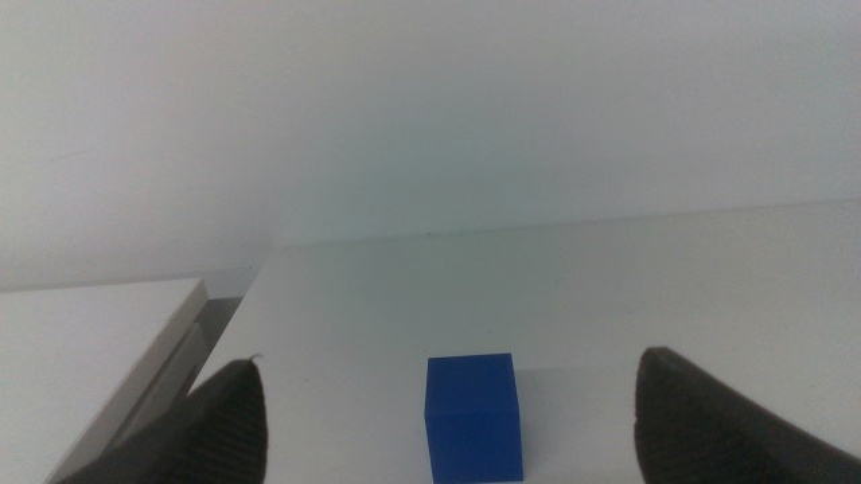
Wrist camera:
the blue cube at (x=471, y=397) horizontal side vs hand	right
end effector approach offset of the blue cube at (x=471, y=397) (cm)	16.8
